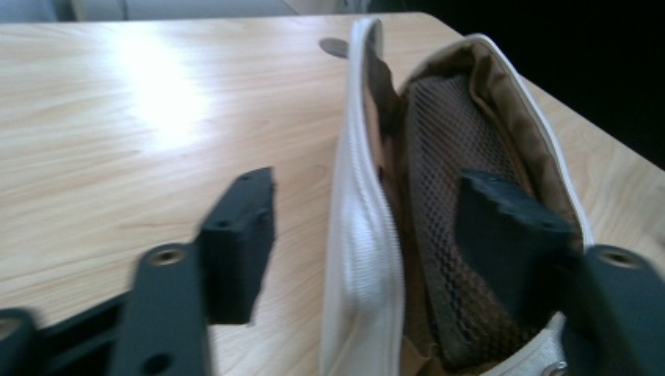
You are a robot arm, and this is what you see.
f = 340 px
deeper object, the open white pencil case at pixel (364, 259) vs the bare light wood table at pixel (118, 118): bare light wood table
